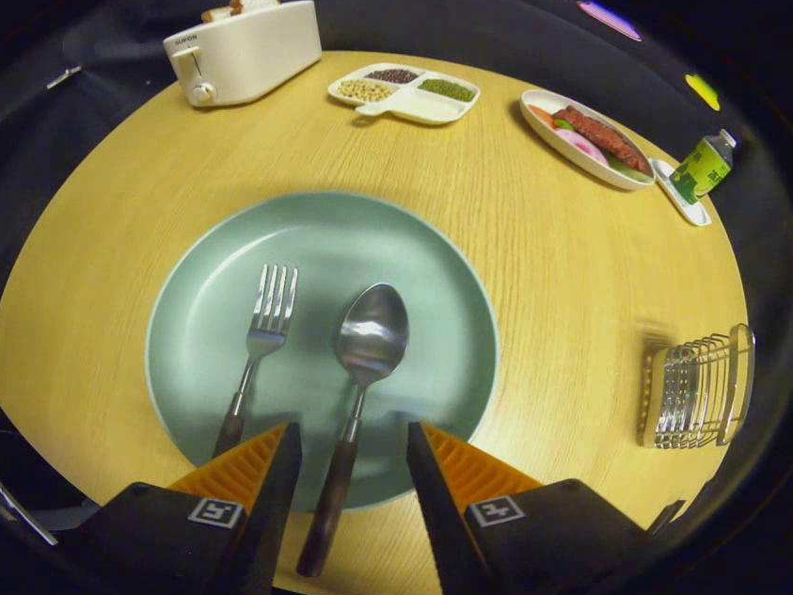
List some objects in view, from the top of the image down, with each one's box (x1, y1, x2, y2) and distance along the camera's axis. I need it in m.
1. white divided tray: [327, 62, 481, 125], 0.260 m
2. light green plate: [146, 192, 499, 511], 0.199 m
3. metal fork: [214, 264, 298, 458], 0.179 m
4. metal spoon: [297, 283, 409, 577], 0.163 m

